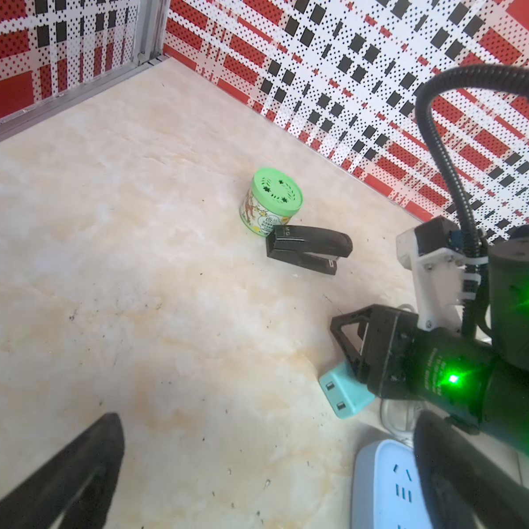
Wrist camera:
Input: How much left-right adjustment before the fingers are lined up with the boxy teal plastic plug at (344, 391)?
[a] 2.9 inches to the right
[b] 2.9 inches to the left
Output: [a] 2.9 inches to the right
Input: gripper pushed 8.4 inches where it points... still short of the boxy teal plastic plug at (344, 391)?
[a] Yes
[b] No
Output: [b] No
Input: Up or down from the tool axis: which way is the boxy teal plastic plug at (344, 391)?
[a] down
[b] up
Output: [a] down
